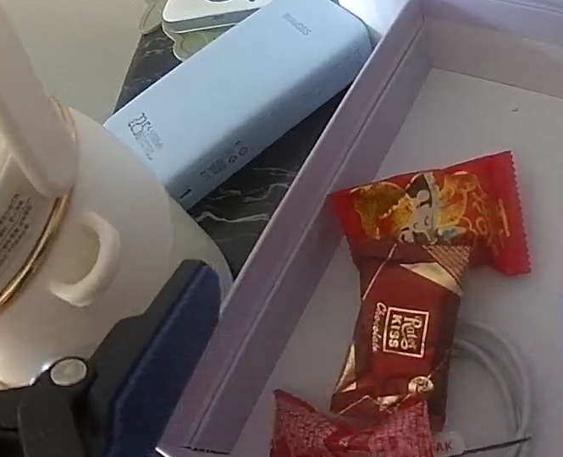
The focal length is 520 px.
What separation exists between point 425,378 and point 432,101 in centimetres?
14.0

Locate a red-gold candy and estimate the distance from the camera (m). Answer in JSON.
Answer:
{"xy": [438, 217], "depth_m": 0.192}

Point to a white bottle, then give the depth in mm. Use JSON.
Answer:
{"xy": [17, 217], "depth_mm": 114}

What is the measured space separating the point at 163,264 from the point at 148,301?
0.55 inches

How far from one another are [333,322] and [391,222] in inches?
1.92

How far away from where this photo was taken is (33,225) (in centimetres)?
11.9

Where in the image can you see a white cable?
(503, 421)

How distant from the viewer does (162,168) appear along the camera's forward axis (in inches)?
9.68

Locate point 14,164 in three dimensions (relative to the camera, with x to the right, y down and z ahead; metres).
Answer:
(-0.063, -0.011, 0.110)

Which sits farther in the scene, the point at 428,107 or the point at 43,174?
the point at 428,107

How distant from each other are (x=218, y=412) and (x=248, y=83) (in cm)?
15.8

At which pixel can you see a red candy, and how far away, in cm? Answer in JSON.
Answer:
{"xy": [354, 437], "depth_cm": 17.0}

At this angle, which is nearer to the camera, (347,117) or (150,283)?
(150,283)

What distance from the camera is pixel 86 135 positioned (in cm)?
14.5

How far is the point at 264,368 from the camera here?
0.669 feet

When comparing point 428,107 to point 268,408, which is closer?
point 268,408

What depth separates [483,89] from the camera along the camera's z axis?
0.784 feet

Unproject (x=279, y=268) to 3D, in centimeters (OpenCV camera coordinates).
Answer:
(-0.1, 1.5, 19.3)

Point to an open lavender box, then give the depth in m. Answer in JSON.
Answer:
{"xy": [312, 184], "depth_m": 0.194}

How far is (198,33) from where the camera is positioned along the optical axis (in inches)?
12.56

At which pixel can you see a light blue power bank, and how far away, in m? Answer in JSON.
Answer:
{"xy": [244, 100], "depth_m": 0.251}

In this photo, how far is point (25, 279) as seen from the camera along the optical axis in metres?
0.12

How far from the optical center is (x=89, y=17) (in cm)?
49.9
